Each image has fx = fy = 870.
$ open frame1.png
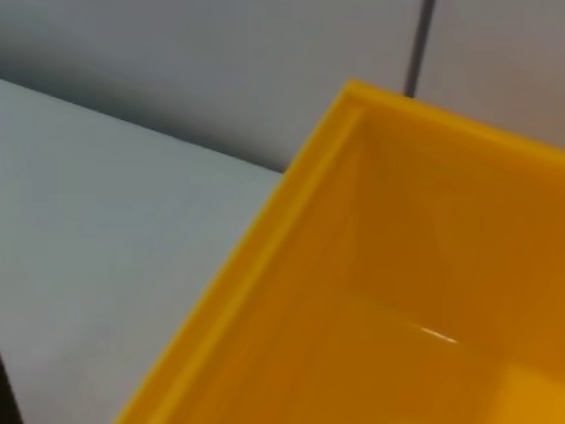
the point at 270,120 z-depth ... 18.5 in
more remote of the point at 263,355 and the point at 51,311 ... the point at 51,311
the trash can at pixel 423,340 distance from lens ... 15.8 in
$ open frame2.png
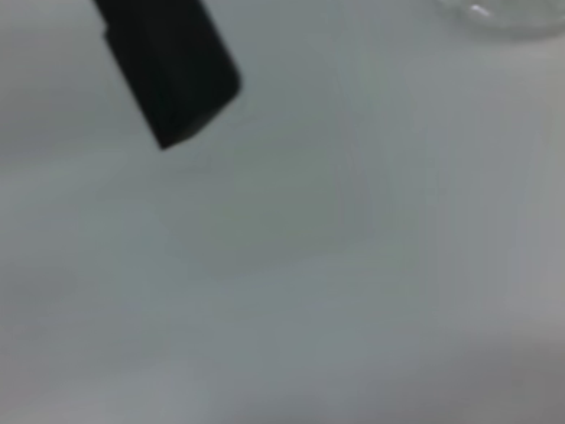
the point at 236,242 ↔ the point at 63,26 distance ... 3.0 in
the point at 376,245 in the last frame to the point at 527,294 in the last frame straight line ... 1.5 in
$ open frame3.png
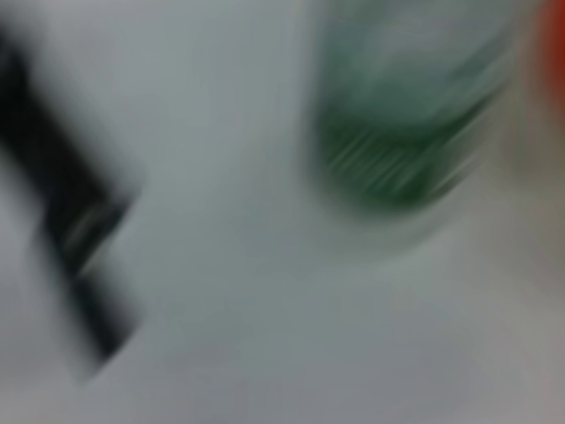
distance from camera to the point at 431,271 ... 14.0 in
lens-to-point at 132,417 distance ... 12.8 in
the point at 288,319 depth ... 13.6 in
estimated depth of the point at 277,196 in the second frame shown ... 8.8 in
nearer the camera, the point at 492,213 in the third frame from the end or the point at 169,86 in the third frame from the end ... the point at 492,213 in the third frame from the end
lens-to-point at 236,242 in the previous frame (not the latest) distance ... 8.7 in
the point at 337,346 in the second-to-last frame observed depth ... 8.4 in
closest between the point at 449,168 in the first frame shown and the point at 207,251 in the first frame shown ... the point at 449,168 in the first frame shown
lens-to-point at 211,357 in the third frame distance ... 13.2 in
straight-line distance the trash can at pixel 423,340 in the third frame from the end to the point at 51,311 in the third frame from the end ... 6.7 in
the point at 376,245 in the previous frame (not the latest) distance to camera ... 8.7 in
